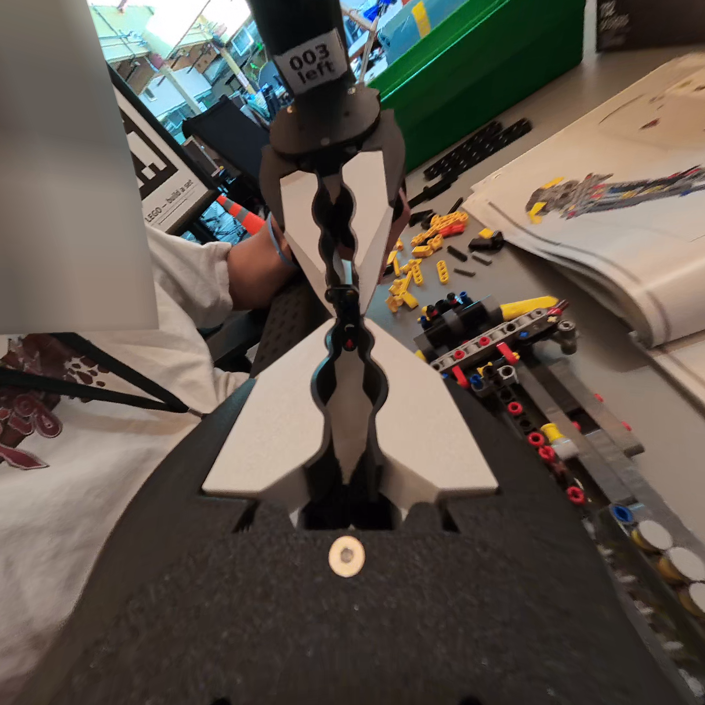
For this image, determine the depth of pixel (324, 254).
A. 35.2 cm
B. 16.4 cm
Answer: B
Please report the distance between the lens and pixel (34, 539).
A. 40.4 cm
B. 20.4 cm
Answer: B
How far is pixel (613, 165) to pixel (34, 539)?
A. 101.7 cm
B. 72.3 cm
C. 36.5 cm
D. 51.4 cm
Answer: D
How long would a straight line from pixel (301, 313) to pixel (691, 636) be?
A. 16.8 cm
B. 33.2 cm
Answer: B
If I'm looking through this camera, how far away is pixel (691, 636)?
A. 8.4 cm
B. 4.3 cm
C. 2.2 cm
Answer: A
